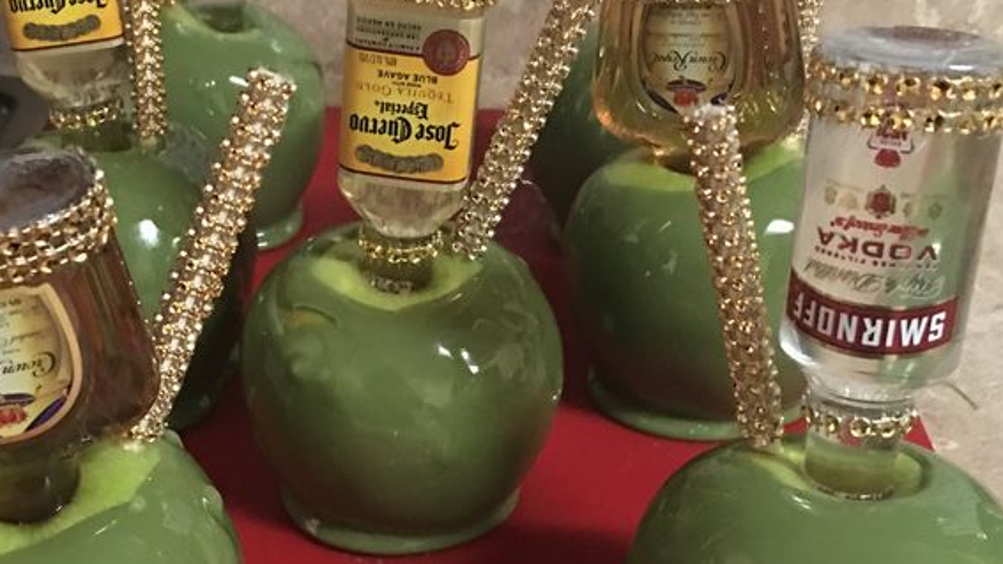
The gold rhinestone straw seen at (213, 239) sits 49.4 cm from the camera.
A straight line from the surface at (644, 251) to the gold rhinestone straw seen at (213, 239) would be 14.2 cm long.
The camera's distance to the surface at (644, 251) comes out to 59.0 cm.
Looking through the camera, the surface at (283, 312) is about 55.0 cm away.
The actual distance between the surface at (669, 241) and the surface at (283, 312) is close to 10.6 cm.
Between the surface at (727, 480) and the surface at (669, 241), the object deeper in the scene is the surface at (669, 241).
